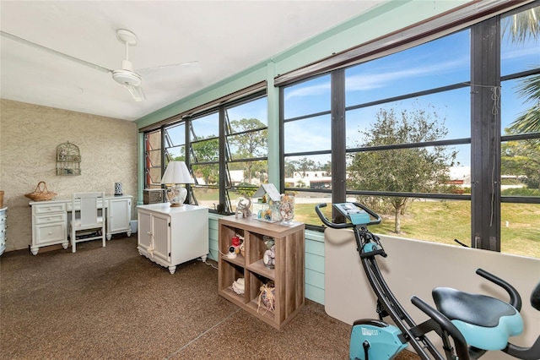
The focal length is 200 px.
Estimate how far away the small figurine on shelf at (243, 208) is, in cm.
226.0
